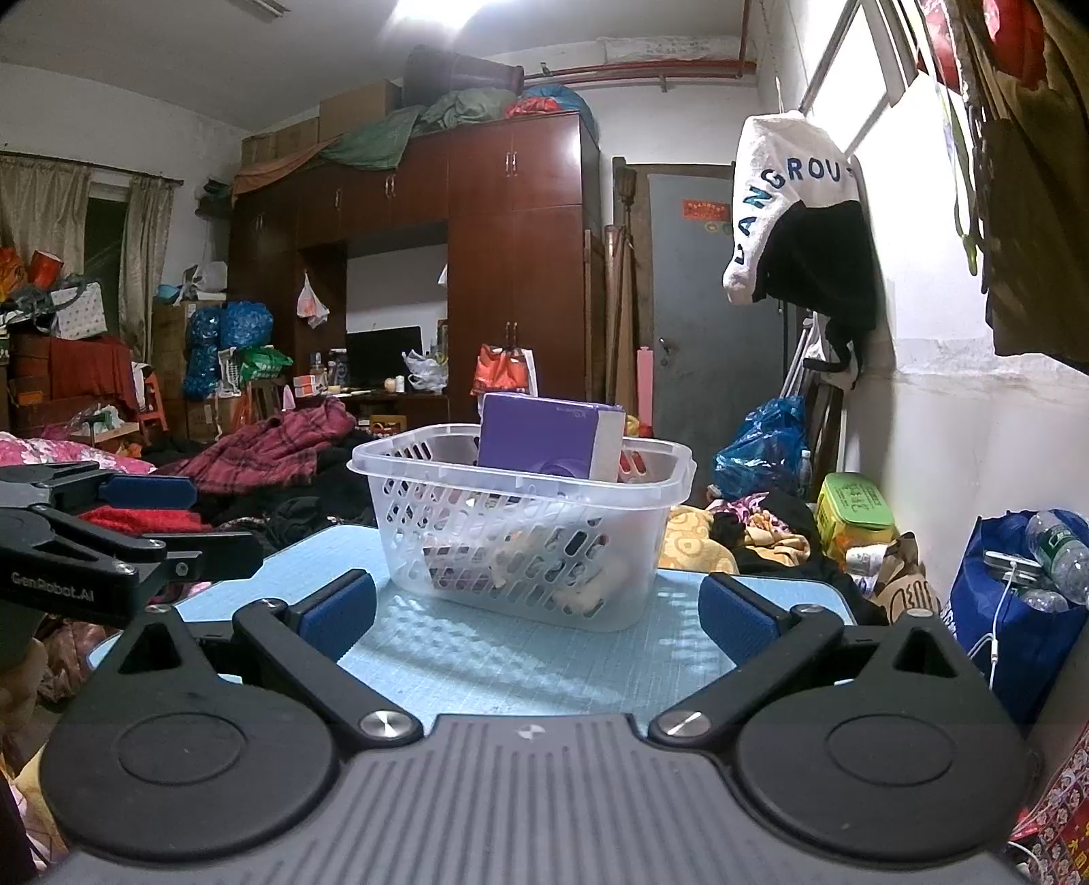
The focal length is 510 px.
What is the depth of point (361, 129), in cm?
258.3
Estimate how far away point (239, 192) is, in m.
2.919
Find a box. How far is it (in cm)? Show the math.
Location: (550, 438)
Edges: (480, 427), (621, 445)
Size in pixels = √((621 − 480)² + (445 − 427)²) = 142 px
Physical size ≈ 12.8 cm
Depth = focal length × physical size / size in pixels = 510 × 12.8 / 142 = 46.0 cm
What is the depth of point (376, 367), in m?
3.105
